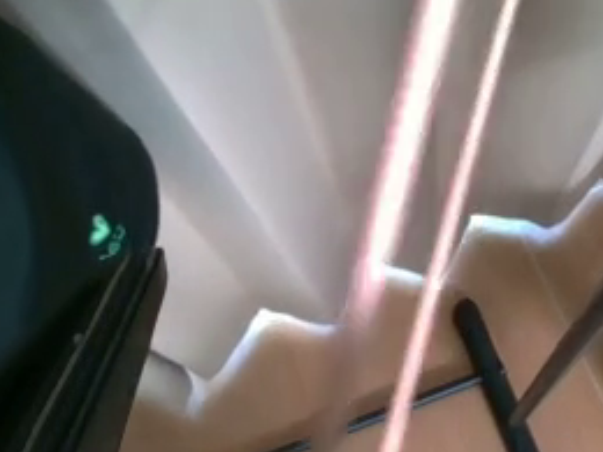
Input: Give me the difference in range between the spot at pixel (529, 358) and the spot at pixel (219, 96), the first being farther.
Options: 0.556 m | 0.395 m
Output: 0.556 m
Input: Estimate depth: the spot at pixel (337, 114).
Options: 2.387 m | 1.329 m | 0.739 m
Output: 0.739 m
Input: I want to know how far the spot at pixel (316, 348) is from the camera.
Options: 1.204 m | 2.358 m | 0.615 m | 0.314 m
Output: 1.204 m
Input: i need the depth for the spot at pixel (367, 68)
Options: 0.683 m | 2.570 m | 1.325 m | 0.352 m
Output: 0.683 m
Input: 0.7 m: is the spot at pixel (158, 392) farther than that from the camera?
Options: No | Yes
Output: Yes
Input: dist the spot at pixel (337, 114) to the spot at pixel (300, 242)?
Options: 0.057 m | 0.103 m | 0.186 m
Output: 0.186 m
